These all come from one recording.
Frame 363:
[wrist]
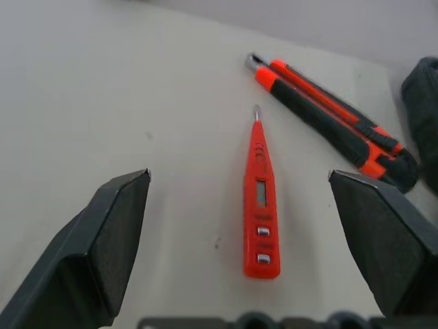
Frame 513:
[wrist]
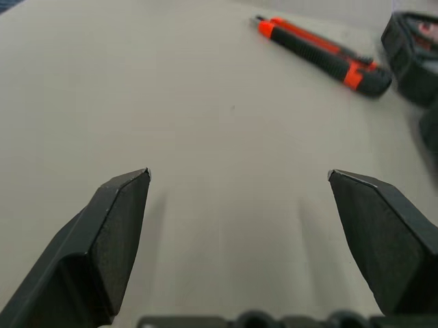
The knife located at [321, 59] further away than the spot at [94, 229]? Yes.
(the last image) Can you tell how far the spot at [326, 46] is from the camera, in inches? Approximately 9.7 inches.
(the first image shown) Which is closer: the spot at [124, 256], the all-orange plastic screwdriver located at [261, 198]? The spot at [124, 256].
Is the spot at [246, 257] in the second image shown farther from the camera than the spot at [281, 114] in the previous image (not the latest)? No.
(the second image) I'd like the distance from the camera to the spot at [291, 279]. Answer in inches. Approximately 4.8 inches.
